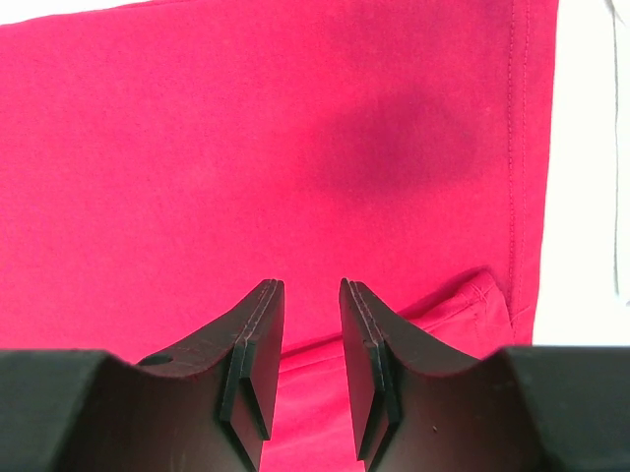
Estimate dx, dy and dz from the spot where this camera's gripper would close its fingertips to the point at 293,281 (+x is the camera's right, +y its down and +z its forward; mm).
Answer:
(-7, 7, 62)

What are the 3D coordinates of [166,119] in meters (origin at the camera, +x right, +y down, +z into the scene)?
(-0.067, -0.053, 0.178)

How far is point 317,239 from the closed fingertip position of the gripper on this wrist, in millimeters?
56

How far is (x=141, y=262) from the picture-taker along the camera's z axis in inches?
8.00

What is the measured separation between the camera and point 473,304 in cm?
21.0

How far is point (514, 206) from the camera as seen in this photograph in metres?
0.204

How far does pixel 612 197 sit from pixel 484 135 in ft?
0.276

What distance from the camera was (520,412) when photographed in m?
0.031

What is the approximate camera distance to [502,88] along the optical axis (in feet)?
0.597

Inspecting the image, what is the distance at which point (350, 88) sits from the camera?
0.176 m

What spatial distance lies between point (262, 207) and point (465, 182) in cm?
10.4

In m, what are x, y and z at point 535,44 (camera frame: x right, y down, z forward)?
(0.101, -0.087, 0.174)

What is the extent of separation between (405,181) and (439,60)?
5.7cm

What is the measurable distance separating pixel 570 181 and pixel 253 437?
0.661 ft

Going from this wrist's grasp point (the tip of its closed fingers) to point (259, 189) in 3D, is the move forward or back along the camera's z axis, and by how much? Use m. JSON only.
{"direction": "forward", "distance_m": 0.042}

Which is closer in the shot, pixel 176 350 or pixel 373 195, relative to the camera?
pixel 176 350

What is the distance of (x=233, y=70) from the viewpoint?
171 mm

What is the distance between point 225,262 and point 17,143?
0.112 m

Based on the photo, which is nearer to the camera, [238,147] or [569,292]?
[238,147]

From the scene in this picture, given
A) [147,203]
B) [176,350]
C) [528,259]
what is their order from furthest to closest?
[528,259], [147,203], [176,350]

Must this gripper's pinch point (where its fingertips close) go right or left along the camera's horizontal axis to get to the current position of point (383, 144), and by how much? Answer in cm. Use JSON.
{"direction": "right", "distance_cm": 3.7}

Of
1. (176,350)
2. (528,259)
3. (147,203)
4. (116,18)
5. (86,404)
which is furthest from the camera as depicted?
(528,259)

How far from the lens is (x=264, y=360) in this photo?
0.342 feet

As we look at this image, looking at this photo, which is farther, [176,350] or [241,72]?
[241,72]

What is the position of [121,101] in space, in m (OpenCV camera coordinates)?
(-0.087, -0.060, 0.175)

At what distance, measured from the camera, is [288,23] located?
0.164 m

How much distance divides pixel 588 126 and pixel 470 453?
20.7 centimetres
